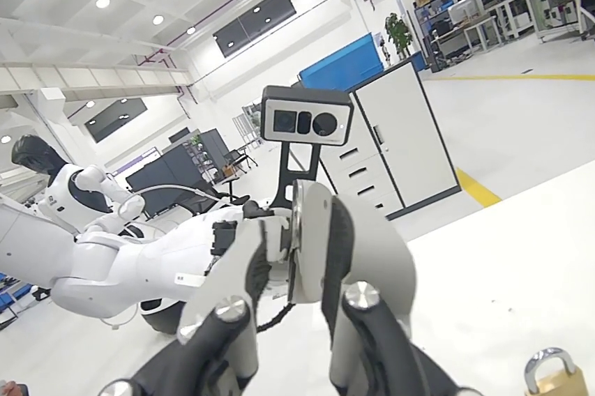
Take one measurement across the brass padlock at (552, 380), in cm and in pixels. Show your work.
Actual span: about 4.4 cm
Edge pixels: (524, 395), (579, 368)
Span in pixels = sqrt((579 - 524)^2 + (395 - 368)^2) = 61 px
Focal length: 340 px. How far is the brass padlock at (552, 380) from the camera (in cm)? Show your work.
Depth = focal length * actual span / span in pixels = 340 * 4.4 / 61 = 24.5 cm
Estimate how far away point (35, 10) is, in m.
3.797
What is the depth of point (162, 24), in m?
5.840
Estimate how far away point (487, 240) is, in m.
0.472
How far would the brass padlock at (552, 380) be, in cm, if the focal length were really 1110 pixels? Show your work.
Depth = focal length * actual span / span in pixels = 1110 * 4.4 / 61 = 80.1 cm
